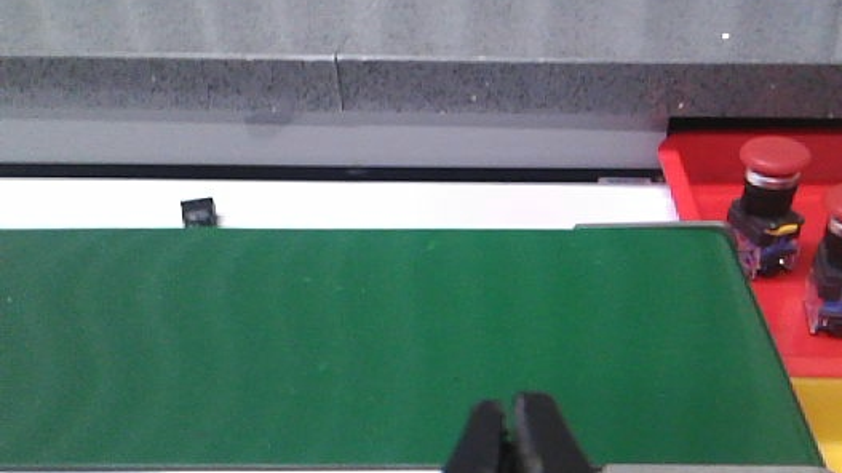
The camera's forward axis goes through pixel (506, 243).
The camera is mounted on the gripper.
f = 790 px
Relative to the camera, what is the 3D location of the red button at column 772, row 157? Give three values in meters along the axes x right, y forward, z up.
[0.146, 0.431, 0.047]
